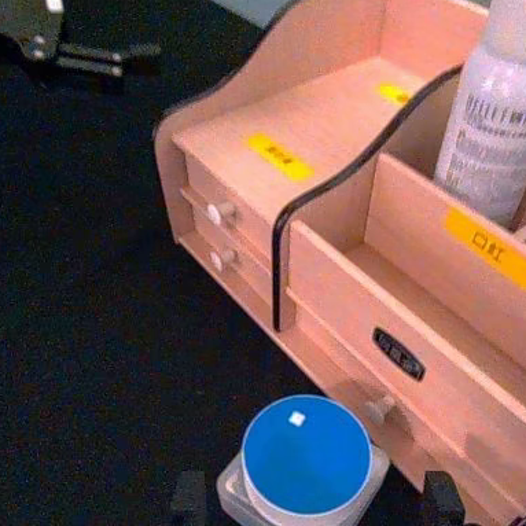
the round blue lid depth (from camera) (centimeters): 22.5
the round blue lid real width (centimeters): 5.2
